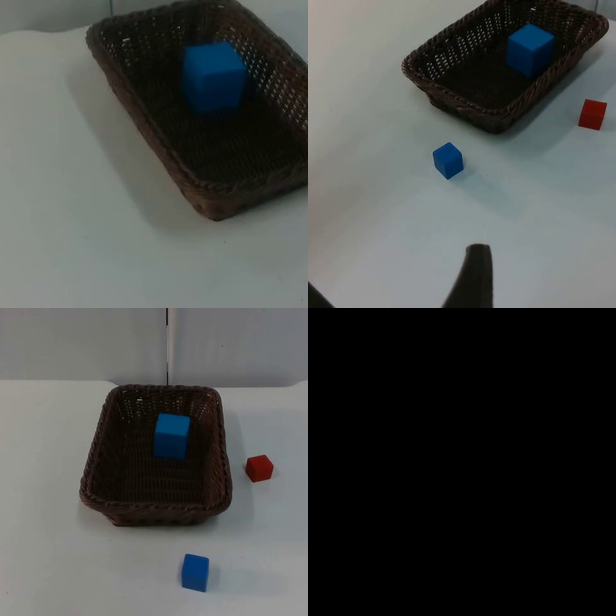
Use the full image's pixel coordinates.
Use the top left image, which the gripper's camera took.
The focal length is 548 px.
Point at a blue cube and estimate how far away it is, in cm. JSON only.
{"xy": [215, 77], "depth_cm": 56.2}
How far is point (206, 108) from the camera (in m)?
0.592
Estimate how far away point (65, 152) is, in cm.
58.1
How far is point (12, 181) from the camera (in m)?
0.553
